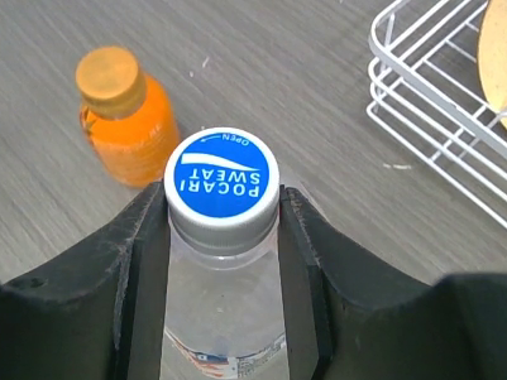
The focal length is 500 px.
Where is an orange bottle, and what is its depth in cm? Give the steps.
Pixel: (125, 115)
Edge pixels: (86, 133), (165, 96)
Apparent size = √((165 − 86)² + (133 − 96)²) = 87 px
Physical size ≈ 5.6 cm
Depth = focal length × physical size ÷ apparent size = 500 × 5.6 ÷ 87 = 32.2 cm
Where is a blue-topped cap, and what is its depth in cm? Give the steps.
Pixel: (221, 178)
Edge pixels: (221, 128), (221, 254)
Apparent size = 254 − 128 = 126 px
Physical size ≈ 3.3 cm
Depth = focal length × physical size ÷ apparent size = 500 × 3.3 ÷ 126 = 13.1 cm
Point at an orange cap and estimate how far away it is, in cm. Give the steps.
Pixel: (111, 83)
Edge pixels: (95, 49), (128, 115)
Apparent size = √((128 − 95)² + (115 − 49)²) = 74 px
Physical size ≈ 4.4 cm
Depth = focal length × physical size ÷ apparent size = 500 × 4.4 ÷ 74 = 29.7 cm
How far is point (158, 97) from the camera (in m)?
0.33
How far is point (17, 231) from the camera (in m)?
0.37
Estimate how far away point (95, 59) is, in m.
0.30
